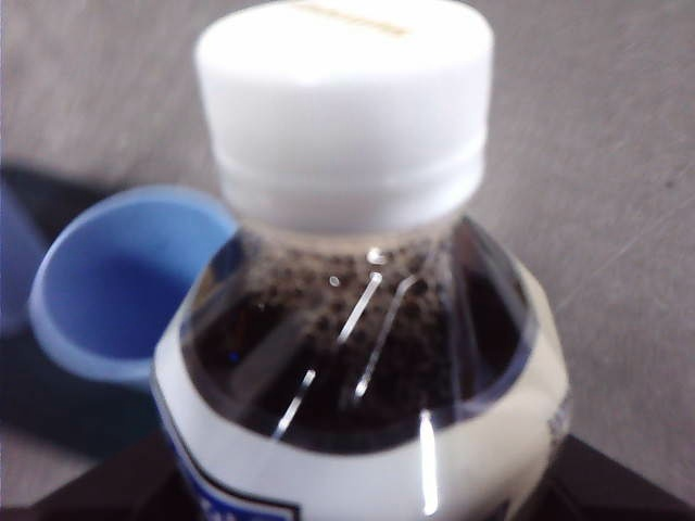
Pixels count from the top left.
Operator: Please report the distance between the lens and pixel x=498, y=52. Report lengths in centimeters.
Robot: 42.5 centimeters
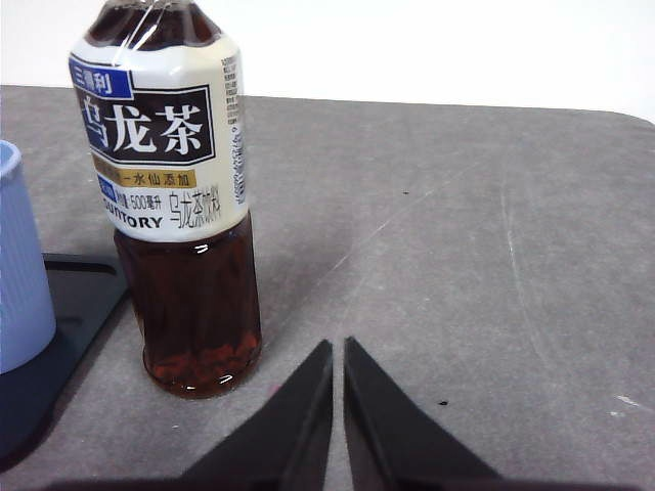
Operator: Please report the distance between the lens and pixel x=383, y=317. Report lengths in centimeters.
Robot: 30.5 centimeters
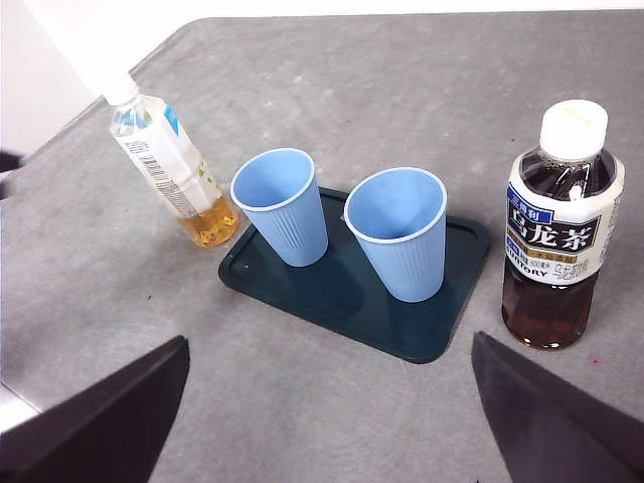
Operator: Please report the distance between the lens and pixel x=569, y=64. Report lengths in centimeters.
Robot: 58.7 centimeters
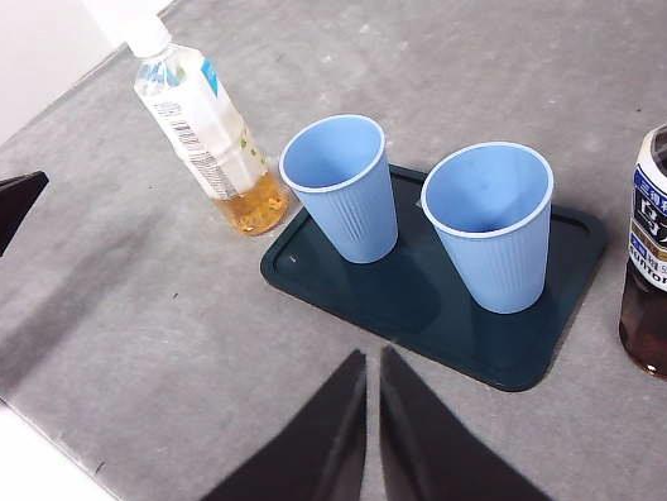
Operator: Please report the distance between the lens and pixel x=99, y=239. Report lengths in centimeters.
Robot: 63.3 centimeters
